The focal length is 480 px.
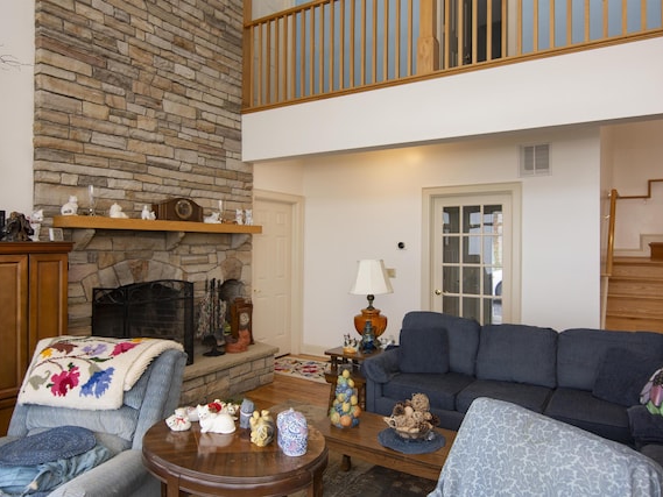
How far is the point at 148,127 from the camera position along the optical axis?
4235mm

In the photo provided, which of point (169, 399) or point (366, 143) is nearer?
point (169, 399)

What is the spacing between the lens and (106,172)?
390 cm

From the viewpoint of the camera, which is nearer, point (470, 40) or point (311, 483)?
point (311, 483)

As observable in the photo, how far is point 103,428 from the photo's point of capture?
224 cm

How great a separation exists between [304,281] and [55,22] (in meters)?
3.77

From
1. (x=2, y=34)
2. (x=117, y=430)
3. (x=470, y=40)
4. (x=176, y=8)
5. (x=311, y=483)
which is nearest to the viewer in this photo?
(x=311, y=483)

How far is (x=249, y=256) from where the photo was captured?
5.22 metres

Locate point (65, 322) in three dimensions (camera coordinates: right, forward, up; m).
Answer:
(-1.71, 3.13, -0.48)

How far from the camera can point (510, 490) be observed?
141 cm

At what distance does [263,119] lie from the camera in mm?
4889

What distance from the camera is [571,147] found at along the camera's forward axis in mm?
4461

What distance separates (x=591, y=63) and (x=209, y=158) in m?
3.39

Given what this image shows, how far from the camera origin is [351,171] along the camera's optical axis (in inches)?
231

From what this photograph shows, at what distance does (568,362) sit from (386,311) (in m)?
2.53

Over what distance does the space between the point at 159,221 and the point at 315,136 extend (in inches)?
61.8

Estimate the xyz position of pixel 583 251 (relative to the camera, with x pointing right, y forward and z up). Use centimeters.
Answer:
(235, 439, -3)

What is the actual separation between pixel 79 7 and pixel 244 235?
7.89 ft

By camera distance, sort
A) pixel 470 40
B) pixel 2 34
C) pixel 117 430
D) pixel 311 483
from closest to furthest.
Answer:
pixel 311 483, pixel 117 430, pixel 2 34, pixel 470 40

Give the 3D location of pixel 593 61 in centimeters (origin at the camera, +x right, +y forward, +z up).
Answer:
(176, 315, 126)

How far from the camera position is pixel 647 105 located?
9.82 feet

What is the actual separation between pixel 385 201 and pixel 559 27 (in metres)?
2.64

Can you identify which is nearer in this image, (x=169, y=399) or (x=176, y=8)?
(x=169, y=399)
